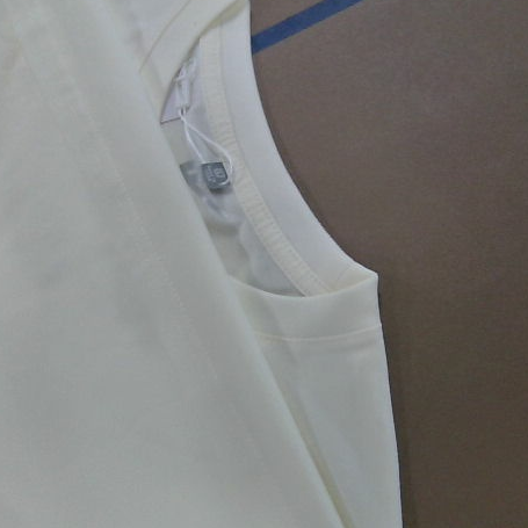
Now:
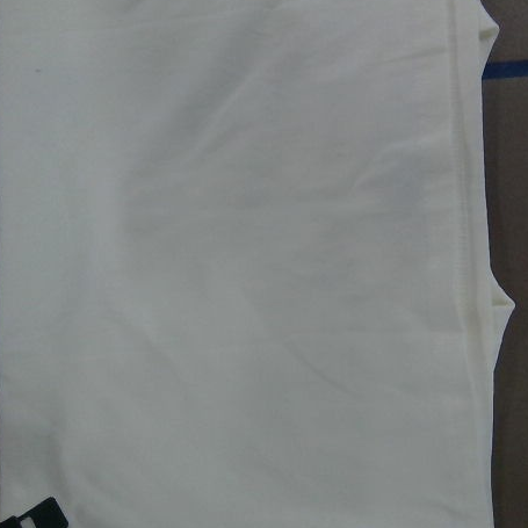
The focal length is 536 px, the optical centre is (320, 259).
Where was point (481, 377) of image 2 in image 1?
[375, 377]
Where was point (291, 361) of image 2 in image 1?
[154, 448]
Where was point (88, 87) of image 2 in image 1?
out of view
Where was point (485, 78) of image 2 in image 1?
[258, 51]
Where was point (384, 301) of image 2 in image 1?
[234, 331]
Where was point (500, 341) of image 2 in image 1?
[381, 324]
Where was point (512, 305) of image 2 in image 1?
[373, 277]
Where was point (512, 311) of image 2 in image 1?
[377, 283]
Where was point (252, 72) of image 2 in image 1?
[13, 141]
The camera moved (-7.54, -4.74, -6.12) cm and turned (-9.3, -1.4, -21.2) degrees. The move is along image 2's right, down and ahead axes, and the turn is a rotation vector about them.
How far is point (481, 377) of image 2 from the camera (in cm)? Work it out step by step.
In image 1: (375, 377)
Lens distortion: small
With the camera's turn undone = (375, 377) rotated by (9.3, 1.4, 21.2) degrees = (357, 304)
Parallax in x = 357 − 481 = -124 px
Pixels from centre = 357 − 320 = 37 px
Depth = (focal length × move right − pixels from centre × move ahead) / parallax = (536 × (-7.54) − 37 × (-6.12)) / (-124) = (-4041.44 − (-226.44)) / (-124) = -3815 / (-124) = 30.8 cm
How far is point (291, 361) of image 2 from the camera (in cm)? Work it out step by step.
In image 1: (154, 448)
Lens distortion: small
With the camera's turn undone = (154, 448) rotated by (9.3, 1.4, 21.2) degrees = (134, 289)
Parallax in x = 134 − 291 = -157 px
Pixels from centre = 134 − 320 = -186 px
Depth = (focal length × move right − pixels from centre × move ahead) / parallax = (536 × (-7.54) − (-186) × (-6.12)) / (-157) = (-4041.44 − 1138.32) / (-157) = -5179.76 / (-157) = 33.0 cm
